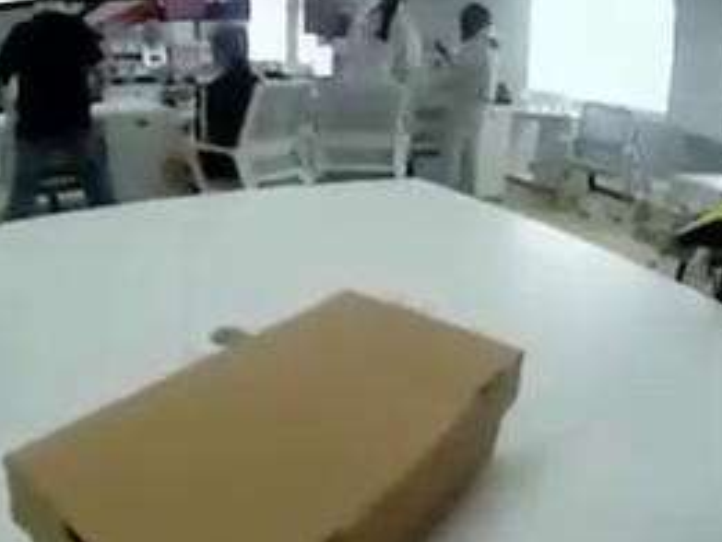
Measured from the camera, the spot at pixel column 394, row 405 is 12.7 inches away.
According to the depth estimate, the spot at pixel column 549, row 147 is 193.1 inches from the camera.
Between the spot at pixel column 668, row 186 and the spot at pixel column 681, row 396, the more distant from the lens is the spot at pixel column 668, row 186.
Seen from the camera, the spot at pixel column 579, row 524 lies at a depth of 14.1 inches.
